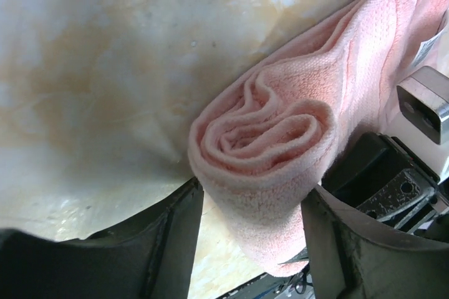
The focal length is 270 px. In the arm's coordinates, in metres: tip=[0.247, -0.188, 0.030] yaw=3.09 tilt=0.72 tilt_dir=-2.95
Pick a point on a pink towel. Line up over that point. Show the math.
Pink towel: pixel (270, 133)
Where the gripper would land: (250, 184)
Offset right in the image: about 0.003 m
Offset up in the image: about 0.040 m
Image right, in the arm's axes = (cos(yaw), sin(yaw)) = (cos(3.09), sin(3.09)) = (-0.999, 0.052)
Image up, in the arm's axes = (-sin(yaw), cos(yaw)) = (-0.052, -0.999)
Move = offset right * image right + offset up * image up = 0.003 * (-0.999, 0.052) + 0.040 * (-0.052, -0.999) = (-0.005, -0.040) m
Target = tip + move = (0.247, -0.188) + (-0.005, -0.040) = (0.242, -0.228) m
Distance to move = sqrt((-0.005)^2 + (-0.040)^2) = 0.040 m
Lined up to begin with (within 0.02 m)? 0.040 >= 0.02, so no
